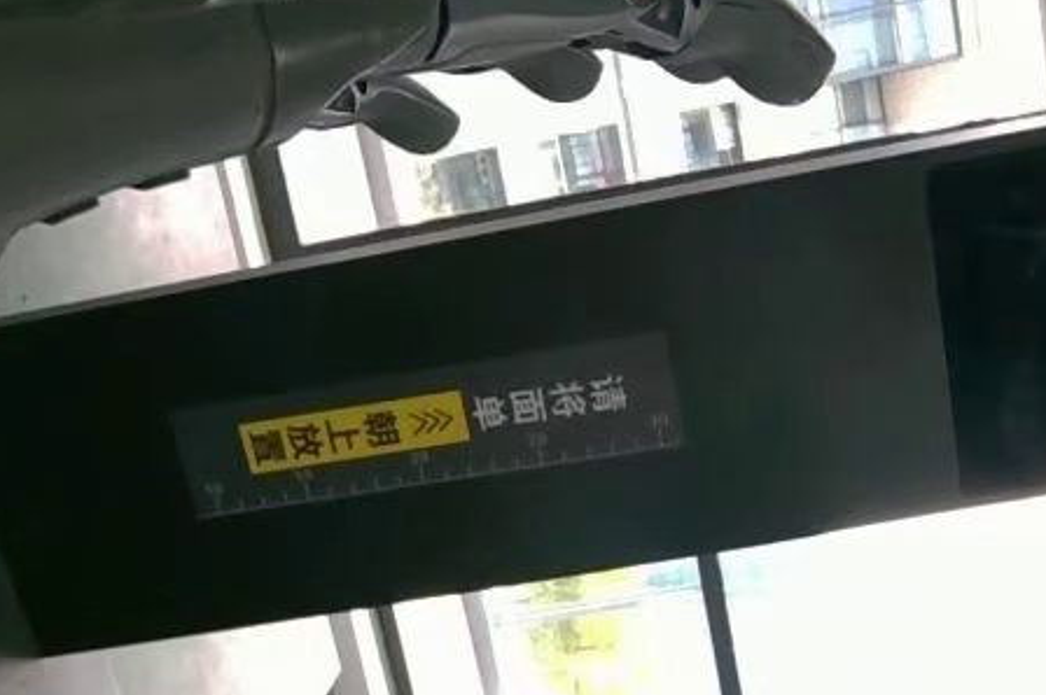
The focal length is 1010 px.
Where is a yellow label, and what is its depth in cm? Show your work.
Position in the image: (405, 425)
Edge pixels: (243, 450), (464, 415)
Apparent size = sqrt((464 - 243)^2 + (450 - 415)^2) = 224 px
Physical size ≈ 8.2 cm
Depth = focal length * physical size / apparent size = 1010 * 8.2 / 224 = 37.0 cm
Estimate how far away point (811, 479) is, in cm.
35.4
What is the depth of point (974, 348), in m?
0.342
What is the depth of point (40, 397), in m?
0.365
